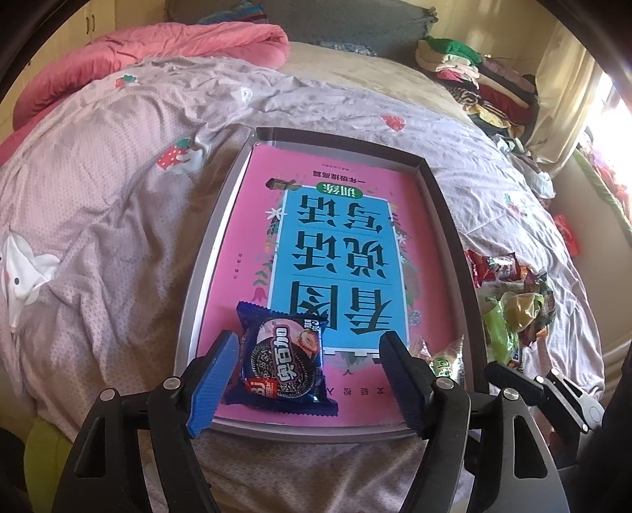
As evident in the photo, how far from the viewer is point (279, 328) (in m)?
0.150

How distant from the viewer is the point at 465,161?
1.215 feet

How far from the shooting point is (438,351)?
181mm

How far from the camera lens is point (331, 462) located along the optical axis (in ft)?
0.436

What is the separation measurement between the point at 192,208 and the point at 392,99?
0.616m

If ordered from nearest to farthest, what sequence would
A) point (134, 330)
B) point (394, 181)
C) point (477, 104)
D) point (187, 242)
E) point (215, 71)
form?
point (134, 330) < point (187, 242) < point (394, 181) < point (215, 71) < point (477, 104)

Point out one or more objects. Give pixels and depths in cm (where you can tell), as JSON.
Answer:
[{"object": "pink quilt", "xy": [158, 51]}, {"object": "pink book", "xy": [339, 253], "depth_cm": 21.4}, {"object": "grey tray", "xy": [197, 284], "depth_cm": 16.1}, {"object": "dark blue cookie pack", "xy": [282, 363], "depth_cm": 14.1}]

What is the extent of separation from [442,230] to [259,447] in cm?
26.0

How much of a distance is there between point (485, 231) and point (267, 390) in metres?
0.320

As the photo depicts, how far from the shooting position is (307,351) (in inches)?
5.72

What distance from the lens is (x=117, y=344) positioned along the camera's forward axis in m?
0.147

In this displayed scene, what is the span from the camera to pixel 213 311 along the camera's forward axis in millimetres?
172

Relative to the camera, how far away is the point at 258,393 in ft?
0.429

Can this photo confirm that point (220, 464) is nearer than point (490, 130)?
Yes

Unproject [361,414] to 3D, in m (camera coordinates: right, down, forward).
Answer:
(0.036, 0.103, 0.150)

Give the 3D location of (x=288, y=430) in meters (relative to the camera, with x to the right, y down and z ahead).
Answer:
(-0.015, 0.103, 0.131)

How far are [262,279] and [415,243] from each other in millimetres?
157

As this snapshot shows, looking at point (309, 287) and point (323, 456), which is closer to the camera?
point (323, 456)
